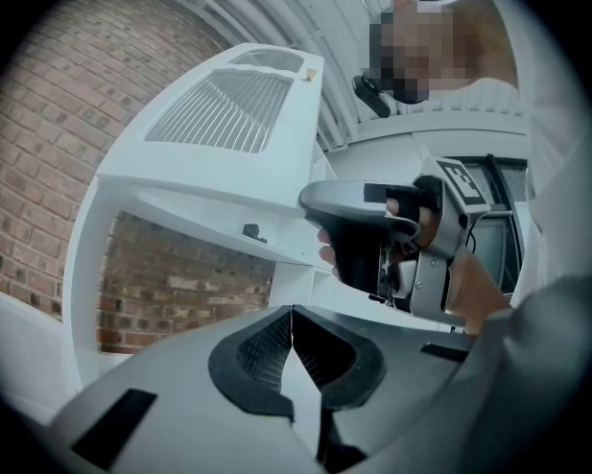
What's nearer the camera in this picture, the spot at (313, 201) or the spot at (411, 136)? the spot at (313, 201)
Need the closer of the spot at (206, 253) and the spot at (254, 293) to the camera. the spot at (206, 253)
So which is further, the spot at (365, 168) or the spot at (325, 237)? the spot at (365, 168)
